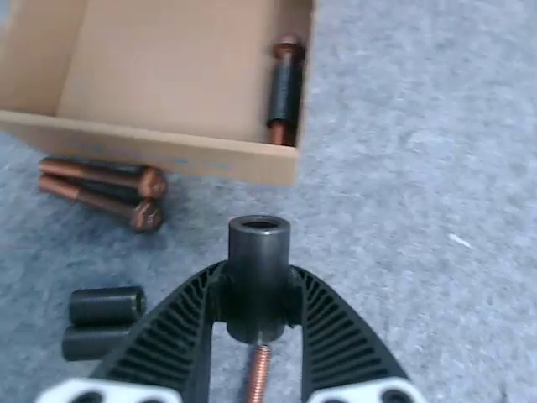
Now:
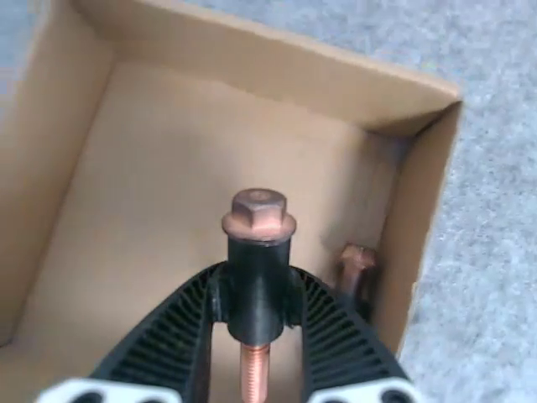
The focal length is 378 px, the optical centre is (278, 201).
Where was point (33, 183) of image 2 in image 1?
[55, 15]
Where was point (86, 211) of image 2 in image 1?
[91, 53]
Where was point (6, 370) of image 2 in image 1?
[42, 140]
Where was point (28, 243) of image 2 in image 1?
[53, 63]
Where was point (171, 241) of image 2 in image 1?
[156, 65]
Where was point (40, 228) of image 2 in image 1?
[60, 57]
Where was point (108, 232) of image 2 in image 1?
[109, 65]
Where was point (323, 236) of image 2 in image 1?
[267, 48]
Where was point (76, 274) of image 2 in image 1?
[88, 94]
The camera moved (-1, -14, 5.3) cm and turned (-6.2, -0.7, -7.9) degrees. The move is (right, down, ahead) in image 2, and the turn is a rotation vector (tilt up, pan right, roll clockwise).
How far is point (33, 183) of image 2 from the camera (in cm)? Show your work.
In image 1: (55, 15)
Lens distortion: small
Without the rotation = (55, 15) rotated by (6.2, 0.7, 7.9) degrees = (79, -68)
Shift in y = -68 − 183 = -251 px
Pixels from centre = -68 − 201 = -269 px
Depth = (focal length × move down − pixels from centre × move ahead) ÷ shift = (378 × (-14) − (-269) × 5.3) ÷ (-251) = (-5292 − (-1425.7)) ÷ (-251) = -3866.3 ÷ (-251) = 15.4 cm
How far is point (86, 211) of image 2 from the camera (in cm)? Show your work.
In image 1: (91, 53)
Lens distortion: small
Without the rotation = (91, 53) rotated by (6.2, 0.7, 7.9) degrees = (113, -21)
Shift in y = -21 − 211 = -232 px
Pixels from centre = -21 − 201 = -222 px
Depth = (focal length × move down − pixels from centre × move ahead) ÷ shift = (378 × (-14) − (-222) × 5.3) ÷ (-232) = (-5292 − (-1176.6)) ÷ (-232) = -4115.4 ÷ (-232) = 17.7 cm
